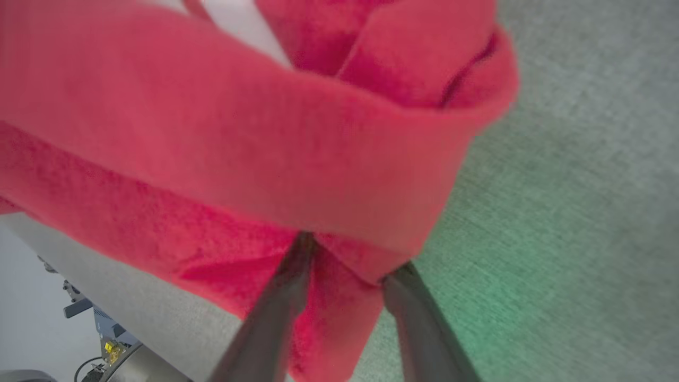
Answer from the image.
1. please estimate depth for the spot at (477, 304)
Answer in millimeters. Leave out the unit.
92
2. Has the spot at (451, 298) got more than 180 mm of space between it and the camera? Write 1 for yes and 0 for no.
0
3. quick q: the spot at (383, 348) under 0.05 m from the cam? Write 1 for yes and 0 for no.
0
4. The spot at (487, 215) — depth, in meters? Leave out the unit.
0.084
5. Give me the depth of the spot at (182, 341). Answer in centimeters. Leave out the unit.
15.5
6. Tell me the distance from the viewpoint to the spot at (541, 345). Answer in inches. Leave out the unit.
3.5
